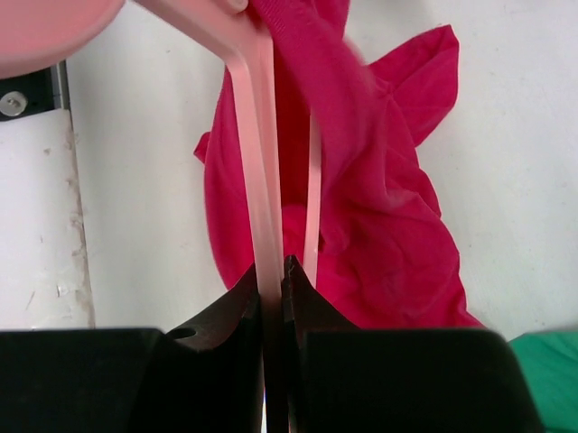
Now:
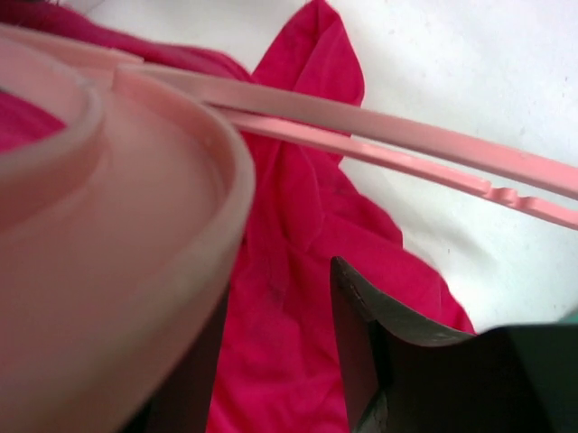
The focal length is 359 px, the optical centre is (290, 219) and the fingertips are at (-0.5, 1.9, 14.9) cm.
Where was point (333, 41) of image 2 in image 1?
[446, 61]
